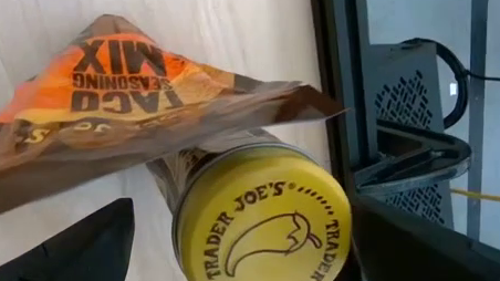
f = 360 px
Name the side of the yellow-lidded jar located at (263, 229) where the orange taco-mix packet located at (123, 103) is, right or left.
left
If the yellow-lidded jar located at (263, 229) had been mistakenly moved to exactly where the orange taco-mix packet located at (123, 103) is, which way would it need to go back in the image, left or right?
right
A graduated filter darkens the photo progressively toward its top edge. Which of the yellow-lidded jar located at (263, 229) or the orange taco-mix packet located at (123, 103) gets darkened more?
the orange taco-mix packet
